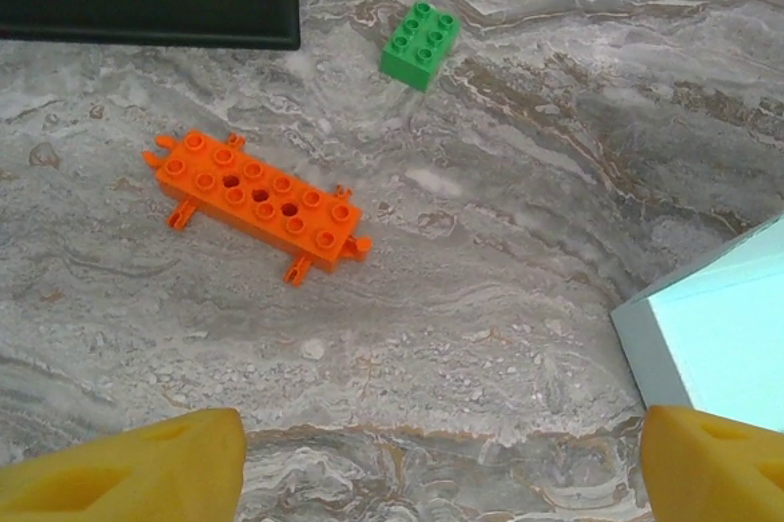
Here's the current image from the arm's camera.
TCP lateral offset to the orange block at pixel column 218, row 180: Left by 10.9 centimeters.
tool-frame move to the green studded plastic block at pixel column 422, row 39: Left by 1.1 centimeters / up by 4.5 centimeters / forward by 26.9 centimeters.
the paper box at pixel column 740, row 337 forward separation from the jaw tips along the approach axis: 18.1 centimeters.
the orange block at pixel column 218, row 180 depth estimate: 25.5 centimeters.
the paper box left-right offset from the fingertips: Right by 17.4 centimeters.
